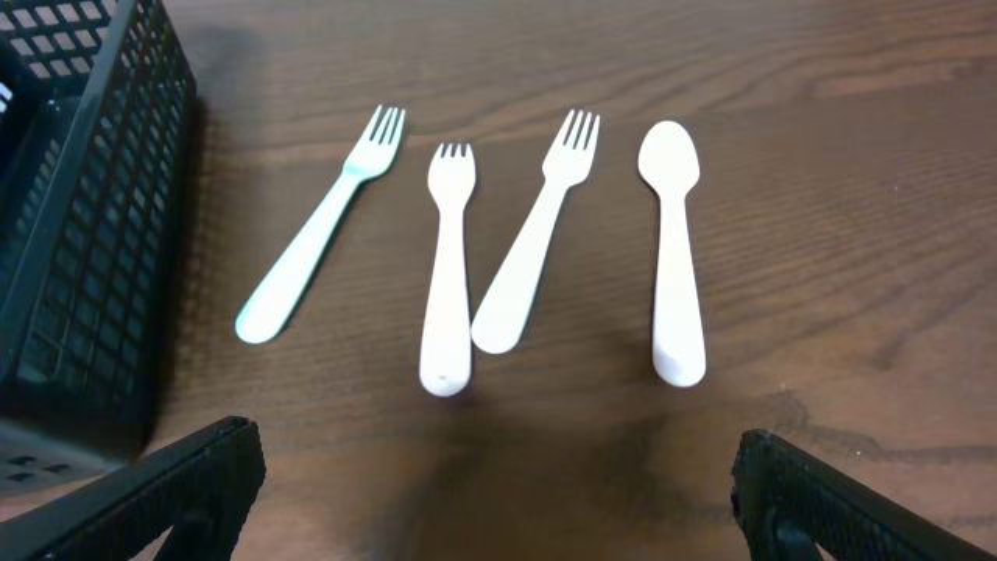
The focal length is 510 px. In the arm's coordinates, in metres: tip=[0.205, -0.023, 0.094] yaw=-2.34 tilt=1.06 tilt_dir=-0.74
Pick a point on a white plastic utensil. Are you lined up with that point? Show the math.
White plastic utensil: pixel (665, 162)
Going straight down, the gripper lands at: (509, 550)
Gap right in the image ≈ 0.092 m
Gap up in the image ≈ 0.196 m
Image right, in the arm's axes = (cos(yaw), sin(yaw)) = (cos(-2.34), sin(-2.34)) = (-0.696, -0.718)
Image up, in the arm's axes = (-sin(yaw), cos(yaw)) = (0.718, -0.696)
Move = gap right · image right + gap up · image up = 0.092 · (-0.696, -0.718) + 0.196 · (0.718, -0.696) = (0.077, -0.202) m
Goal = tip + move = (0.205, -0.023) + (0.077, -0.202) = (0.282, -0.225) m
Length of the move = √(0.077² + (-0.202)²) = 0.216 m
Lined up (within 0.02 m)? 0.216 ≥ 0.02, so no
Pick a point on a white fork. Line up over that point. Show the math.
White fork: pixel (444, 357)
Going straight down, the gripper lands at: (509, 550)
Gap right in the image ≈ -0.028 m
Gap up in the image ≈ 0.076 m
Image right, in the arm's axes = (cos(yaw), sin(yaw)) = (cos(-2.34), sin(-2.34)) = (-0.696, -0.718)
Image up, in the arm's axes = (-sin(yaw), cos(yaw)) = (0.718, -0.696)
Move = gap right · image right + gap up · image up = -0.028 · (-0.696, -0.718) + 0.076 · (0.718, -0.696) = (0.074, -0.033) m
Goal = tip + move = (0.205, -0.023) + (0.074, -0.033) = (0.279, -0.056) m
Length of the move = √(0.074² + (-0.033)²) = 0.081 m
Lined up before moving (within 0.02 m)? 0.081 ≥ 0.02, so no
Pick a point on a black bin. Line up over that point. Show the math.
Black bin: pixel (98, 91)
Going straight down, the gripper lands at: (509, 550)
Gap right in the image ≈ -0.160 m
Gap up in the image ≈ 0.151 m
Image right, in the arm's axes = (cos(yaw), sin(yaw)) = (cos(-2.34), sin(-2.34)) = (-0.696, -0.718)
Image up, in the arm's axes = (-sin(yaw), cos(yaw)) = (0.718, -0.696)
Move = gap right · image right + gap up · image up = -0.160 · (-0.696, -0.718) + 0.151 · (0.718, -0.696) = (0.220, 0.010) m
Goal = tip + move = (0.205, -0.023) + (0.220, 0.010) = (0.425, -0.013) m
Length of the move = √(0.220² + 0.010²) = 0.220 m
Lined up before moving (within 0.02 m)? 0.220 ≥ 0.02, so no
